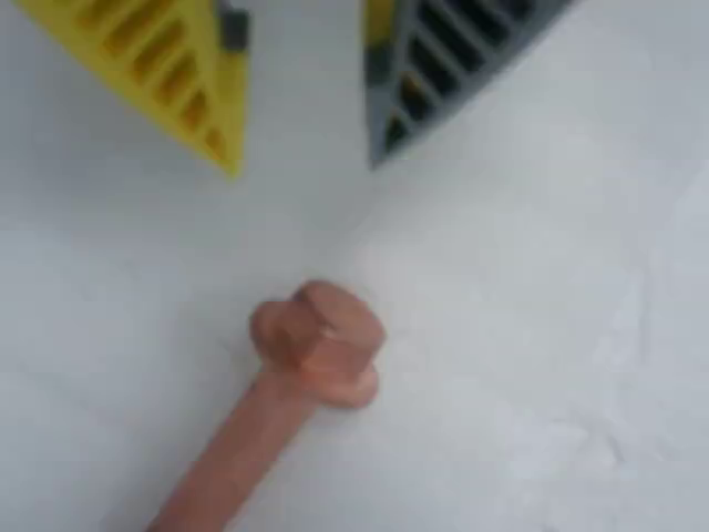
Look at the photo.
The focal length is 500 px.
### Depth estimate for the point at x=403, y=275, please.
0.156 m

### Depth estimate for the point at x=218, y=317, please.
0.152 m

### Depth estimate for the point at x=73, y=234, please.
0.153 m

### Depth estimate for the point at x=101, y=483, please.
0.144 m

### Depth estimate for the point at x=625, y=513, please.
0.148 m

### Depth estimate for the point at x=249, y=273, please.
0.154 m

